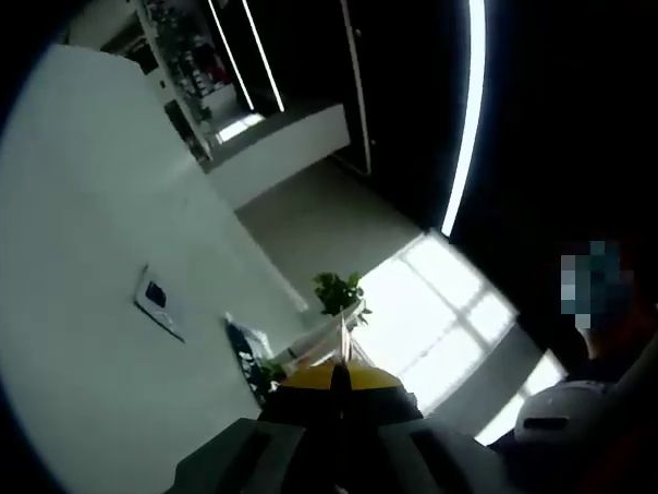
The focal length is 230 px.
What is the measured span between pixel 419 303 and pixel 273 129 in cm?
272.1

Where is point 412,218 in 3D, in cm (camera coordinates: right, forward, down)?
(112.4, 297.2, -39.1)

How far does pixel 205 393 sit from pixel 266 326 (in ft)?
1.032

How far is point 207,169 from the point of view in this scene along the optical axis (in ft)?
7.824

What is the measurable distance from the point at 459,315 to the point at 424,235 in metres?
1.126

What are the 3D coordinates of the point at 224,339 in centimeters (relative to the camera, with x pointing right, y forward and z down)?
(-13.2, 25.4, 11.5)

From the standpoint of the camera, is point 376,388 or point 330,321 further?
point 330,321

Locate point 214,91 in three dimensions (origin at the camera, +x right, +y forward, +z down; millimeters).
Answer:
(-2839, 4183, -3838)

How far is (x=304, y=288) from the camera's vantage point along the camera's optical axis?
8.831ft

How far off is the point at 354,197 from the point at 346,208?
23.2 centimetres

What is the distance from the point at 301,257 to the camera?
9.528 ft

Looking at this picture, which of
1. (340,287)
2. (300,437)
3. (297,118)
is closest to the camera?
(300,437)

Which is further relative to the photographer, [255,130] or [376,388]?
[255,130]

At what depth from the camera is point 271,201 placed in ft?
11.535

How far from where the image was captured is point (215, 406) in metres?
0.143

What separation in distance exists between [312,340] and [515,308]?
2.966 meters

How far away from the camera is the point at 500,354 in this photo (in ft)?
6.121

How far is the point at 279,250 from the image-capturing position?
3017 mm

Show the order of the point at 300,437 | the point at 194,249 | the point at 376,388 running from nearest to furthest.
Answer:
the point at 300,437
the point at 376,388
the point at 194,249

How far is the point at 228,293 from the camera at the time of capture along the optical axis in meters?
0.377

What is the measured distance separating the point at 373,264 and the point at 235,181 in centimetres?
197.0

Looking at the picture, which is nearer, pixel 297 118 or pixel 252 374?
pixel 252 374

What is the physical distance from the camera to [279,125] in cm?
257.3
